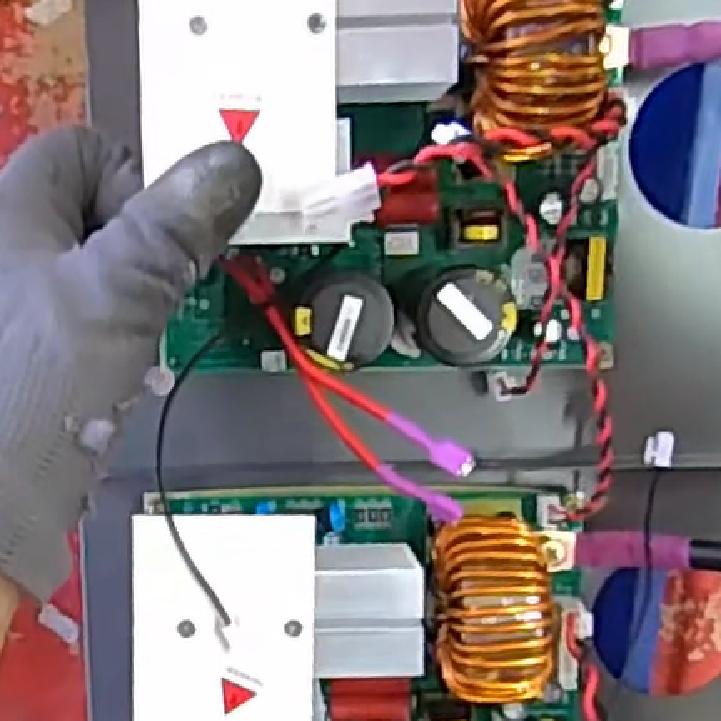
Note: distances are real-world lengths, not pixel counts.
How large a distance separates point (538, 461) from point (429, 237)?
86 mm

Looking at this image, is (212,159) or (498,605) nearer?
(212,159)

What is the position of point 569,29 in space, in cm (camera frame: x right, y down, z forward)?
(5.6, -9.0, 32.2)

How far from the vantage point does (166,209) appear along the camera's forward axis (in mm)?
276

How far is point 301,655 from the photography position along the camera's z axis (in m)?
0.31

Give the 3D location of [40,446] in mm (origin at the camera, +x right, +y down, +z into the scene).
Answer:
(-76, 20, 256)

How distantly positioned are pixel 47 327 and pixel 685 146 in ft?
0.77

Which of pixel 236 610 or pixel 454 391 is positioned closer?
pixel 236 610

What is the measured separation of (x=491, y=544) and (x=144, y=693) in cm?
11.5

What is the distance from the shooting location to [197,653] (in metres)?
0.30

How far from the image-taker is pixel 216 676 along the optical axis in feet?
1.01

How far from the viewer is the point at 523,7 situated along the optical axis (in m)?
0.32

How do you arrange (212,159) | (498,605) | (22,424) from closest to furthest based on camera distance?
1. (22,424)
2. (212,159)
3. (498,605)

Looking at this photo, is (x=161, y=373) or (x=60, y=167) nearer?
(x=60, y=167)

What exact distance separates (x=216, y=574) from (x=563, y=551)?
0.13 meters

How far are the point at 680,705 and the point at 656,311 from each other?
142 mm

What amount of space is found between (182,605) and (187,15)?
0.521 feet

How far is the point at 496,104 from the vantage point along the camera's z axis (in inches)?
12.89

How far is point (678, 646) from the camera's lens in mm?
487

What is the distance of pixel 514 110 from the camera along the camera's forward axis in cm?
32.8

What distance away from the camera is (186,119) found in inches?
11.70

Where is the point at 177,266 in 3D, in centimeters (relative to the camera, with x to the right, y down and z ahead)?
(-4.6, -2.3, 27.7)

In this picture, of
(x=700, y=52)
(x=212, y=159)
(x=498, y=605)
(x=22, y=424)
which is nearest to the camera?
(x=22, y=424)
